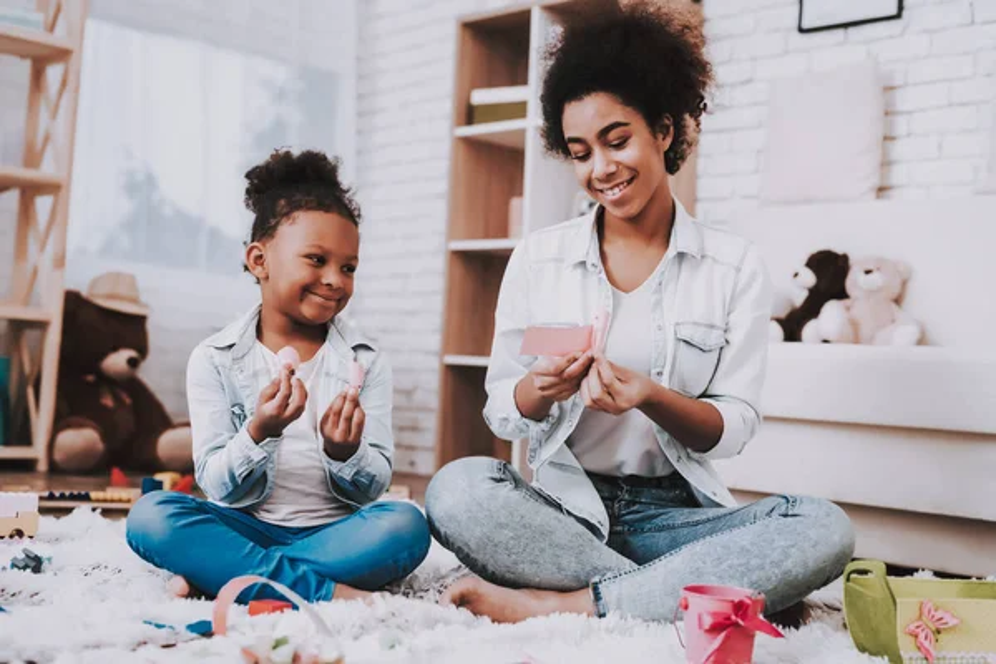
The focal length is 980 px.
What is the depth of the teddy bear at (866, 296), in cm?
254.3
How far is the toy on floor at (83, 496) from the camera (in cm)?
233.8
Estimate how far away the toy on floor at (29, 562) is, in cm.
154.0
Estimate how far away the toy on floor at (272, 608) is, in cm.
127.3
